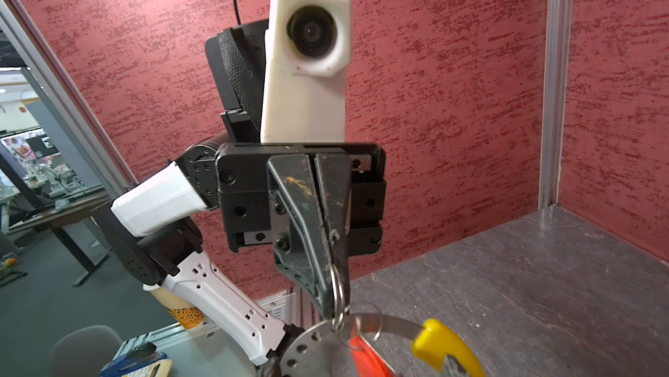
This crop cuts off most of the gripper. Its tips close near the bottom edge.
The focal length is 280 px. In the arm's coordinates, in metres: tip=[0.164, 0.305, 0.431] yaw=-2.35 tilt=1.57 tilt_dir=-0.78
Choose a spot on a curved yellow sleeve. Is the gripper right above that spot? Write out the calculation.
Curved yellow sleeve: at (434, 350)
Where the gripper would land: below the picture
Error right in the picture ≈ 0.028 m
Error up in the picture ≈ 0.001 m
Picture right, in the arm's axes = (cos(yaw), sin(yaw)) = (cos(-2.35), sin(-2.35)) = (-0.703, -0.711)
Picture up, in the arm's axes = (-sin(yaw), cos(yaw)) = (0.711, -0.703)
Move = error right × picture right + error up × picture up = 0.028 × (-0.703, -0.711) + 0.001 × (0.711, -0.703) = (-0.019, -0.021) m
Target = tip + move = (0.164, 0.305) + (-0.019, -0.021) = (0.145, 0.284) m
Distance to move = √((-0.019)² + (-0.021)²) = 0.028 m
Lined up (within 0.02 m)? 0.028 ≥ 0.02, so no
